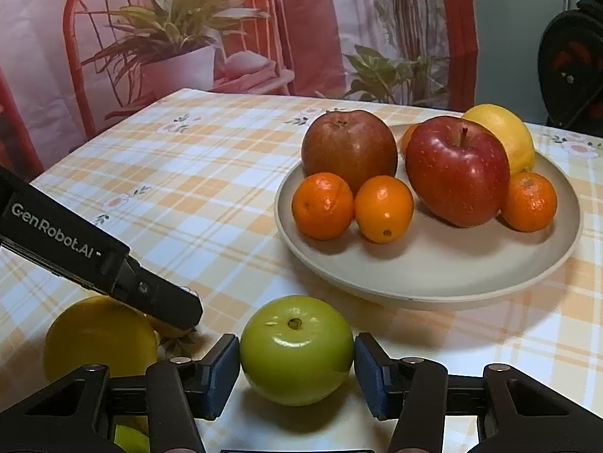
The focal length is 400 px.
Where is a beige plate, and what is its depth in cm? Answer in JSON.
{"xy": [440, 265], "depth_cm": 21.3}
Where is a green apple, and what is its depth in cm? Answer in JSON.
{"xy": [295, 344], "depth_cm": 12.9}
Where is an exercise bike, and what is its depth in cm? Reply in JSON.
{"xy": [596, 48], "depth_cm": 79.8}
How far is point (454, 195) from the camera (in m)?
0.203
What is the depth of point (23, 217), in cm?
10.5
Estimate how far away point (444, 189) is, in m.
0.205
